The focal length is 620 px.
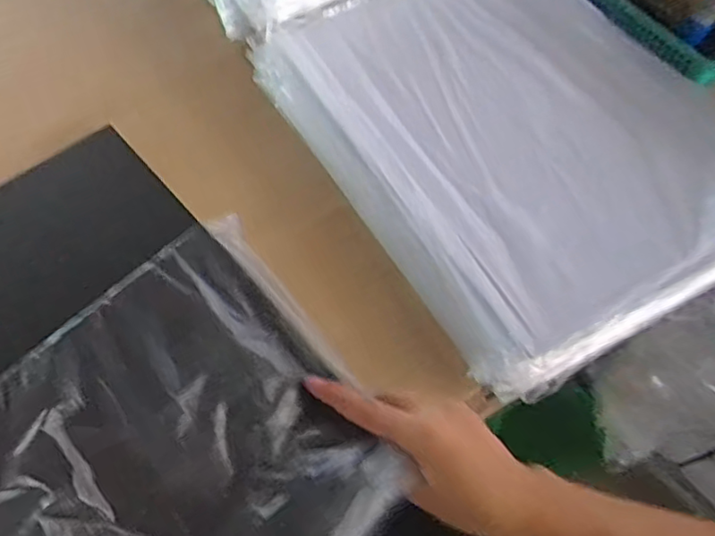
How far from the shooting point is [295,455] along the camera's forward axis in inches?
16.05

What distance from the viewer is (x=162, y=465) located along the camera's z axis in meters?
0.39

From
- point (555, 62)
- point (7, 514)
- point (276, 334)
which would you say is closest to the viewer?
point (7, 514)

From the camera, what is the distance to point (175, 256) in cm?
43.6

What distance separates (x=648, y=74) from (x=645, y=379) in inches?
25.92

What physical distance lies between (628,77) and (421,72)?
194mm

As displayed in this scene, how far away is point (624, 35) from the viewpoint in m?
0.69

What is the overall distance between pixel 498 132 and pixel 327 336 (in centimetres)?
24.9

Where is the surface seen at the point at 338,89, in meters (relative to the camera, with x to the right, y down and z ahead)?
(-0.021, -0.169, 0.591)

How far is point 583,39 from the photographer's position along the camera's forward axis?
0.67 m

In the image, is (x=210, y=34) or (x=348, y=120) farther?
(x=210, y=34)

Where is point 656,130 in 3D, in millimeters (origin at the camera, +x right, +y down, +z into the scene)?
(263, -125, 615)

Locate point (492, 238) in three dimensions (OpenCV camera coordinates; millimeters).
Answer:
(108, -25, 545)

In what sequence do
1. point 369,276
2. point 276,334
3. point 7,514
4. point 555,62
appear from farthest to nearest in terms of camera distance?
point 555,62 > point 369,276 > point 276,334 > point 7,514

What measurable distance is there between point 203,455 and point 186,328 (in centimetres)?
8.6

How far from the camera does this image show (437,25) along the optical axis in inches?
26.42

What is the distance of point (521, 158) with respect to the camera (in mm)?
595

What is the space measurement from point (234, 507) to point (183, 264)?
0.17 m

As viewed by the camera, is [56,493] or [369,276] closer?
[56,493]

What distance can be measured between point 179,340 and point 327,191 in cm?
23.4

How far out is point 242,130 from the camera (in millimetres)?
655

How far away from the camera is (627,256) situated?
555 millimetres
